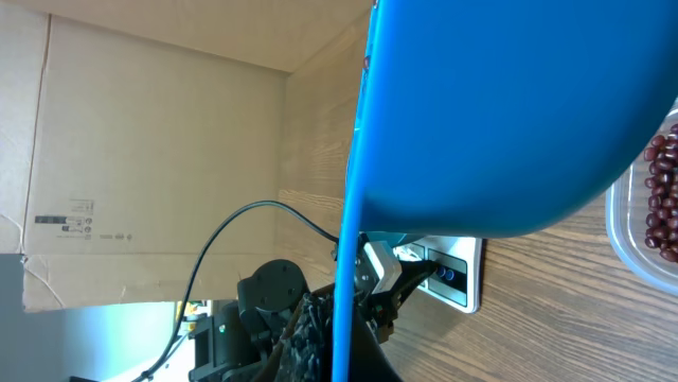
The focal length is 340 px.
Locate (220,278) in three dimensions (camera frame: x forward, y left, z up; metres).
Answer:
(1.119, 0.375, -0.290)

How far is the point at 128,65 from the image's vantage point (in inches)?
37.80

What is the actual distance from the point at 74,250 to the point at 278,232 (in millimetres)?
568

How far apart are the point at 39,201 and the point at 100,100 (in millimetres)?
308

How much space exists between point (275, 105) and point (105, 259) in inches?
27.17

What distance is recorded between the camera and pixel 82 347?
3323mm

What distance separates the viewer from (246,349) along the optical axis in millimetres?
364

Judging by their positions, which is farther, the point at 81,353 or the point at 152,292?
the point at 81,353

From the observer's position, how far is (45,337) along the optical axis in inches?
123.36

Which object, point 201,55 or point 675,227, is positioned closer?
point 675,227

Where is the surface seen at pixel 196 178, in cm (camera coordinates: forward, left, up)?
(106.9, 43.4, 3.3)

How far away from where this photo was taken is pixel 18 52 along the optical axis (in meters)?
0.860

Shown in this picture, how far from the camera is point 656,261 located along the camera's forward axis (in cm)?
20.9

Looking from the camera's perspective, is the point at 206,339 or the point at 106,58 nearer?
the point at 206,339

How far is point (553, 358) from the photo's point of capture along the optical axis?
0.313 m

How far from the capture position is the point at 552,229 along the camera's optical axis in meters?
0.320

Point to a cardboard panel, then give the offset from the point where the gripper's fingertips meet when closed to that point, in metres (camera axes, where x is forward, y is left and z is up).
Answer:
[139, 159], offset (0.897, 0.571, 0.121)

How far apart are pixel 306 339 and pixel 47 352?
432.9 cm
